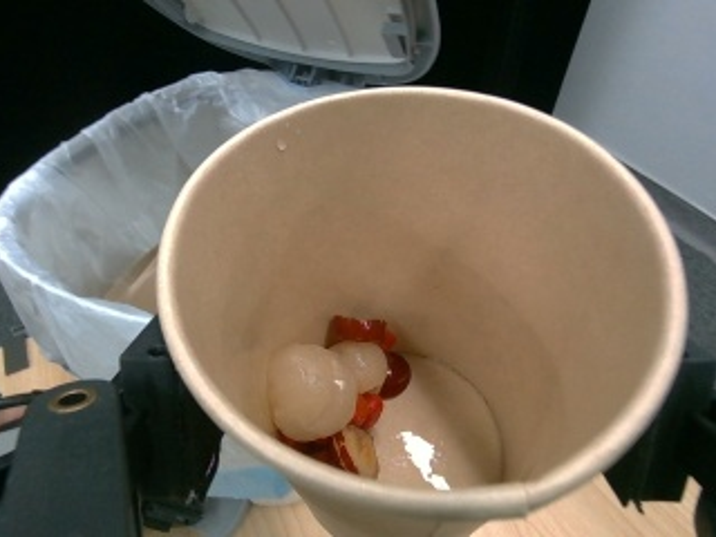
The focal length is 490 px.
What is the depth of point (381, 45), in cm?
26.3
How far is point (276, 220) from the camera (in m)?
0.105
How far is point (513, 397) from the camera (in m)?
0.129
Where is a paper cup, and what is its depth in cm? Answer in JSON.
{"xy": [502, 224], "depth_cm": 10.8}
